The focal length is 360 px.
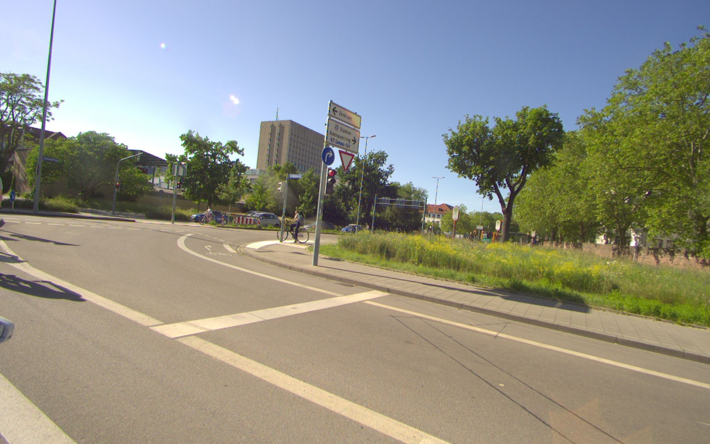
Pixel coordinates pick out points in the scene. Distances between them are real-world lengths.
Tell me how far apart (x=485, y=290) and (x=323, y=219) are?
69.0 meters

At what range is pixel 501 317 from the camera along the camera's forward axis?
8.21 metres

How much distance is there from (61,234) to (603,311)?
17.2 metres

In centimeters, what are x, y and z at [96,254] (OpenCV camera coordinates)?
(-695, 56, 976)

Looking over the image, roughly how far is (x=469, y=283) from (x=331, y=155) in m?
6.00

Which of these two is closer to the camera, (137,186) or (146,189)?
(137,186)

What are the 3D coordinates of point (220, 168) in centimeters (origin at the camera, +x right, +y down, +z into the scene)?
(-1879, -843, 5059)

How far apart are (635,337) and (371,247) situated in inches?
377

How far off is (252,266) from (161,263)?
259cm

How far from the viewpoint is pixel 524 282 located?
11.4 m

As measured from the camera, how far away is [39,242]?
10.3 m

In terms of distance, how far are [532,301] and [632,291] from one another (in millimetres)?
3513

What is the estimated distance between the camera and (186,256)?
1167cm

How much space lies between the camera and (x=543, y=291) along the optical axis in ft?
34.9

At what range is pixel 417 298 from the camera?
363 inches

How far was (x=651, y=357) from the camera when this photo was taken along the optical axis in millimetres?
6445

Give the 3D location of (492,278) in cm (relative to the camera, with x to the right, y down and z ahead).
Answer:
(439, 145, 1176)

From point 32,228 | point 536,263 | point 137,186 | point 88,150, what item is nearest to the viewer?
point 536,263

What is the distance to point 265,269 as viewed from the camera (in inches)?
432

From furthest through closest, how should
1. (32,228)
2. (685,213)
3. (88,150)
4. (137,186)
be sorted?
1. (137,186)
2. (88,150)
3. (685,213)
4. (32,228)

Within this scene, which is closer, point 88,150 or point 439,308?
point 439,308

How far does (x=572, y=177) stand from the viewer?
39.4 meters

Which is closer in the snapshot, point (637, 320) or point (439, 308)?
point (439, 308)
